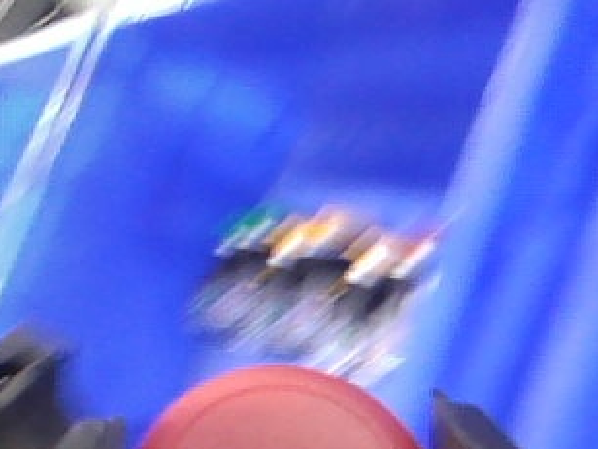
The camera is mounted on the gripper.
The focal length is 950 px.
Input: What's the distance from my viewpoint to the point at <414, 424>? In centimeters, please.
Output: 22.5
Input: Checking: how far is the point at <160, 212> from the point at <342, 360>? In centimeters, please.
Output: 21.0
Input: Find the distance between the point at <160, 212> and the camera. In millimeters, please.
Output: 661
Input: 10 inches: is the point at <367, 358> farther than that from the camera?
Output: Yep
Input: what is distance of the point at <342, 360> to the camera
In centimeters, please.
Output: 50.9
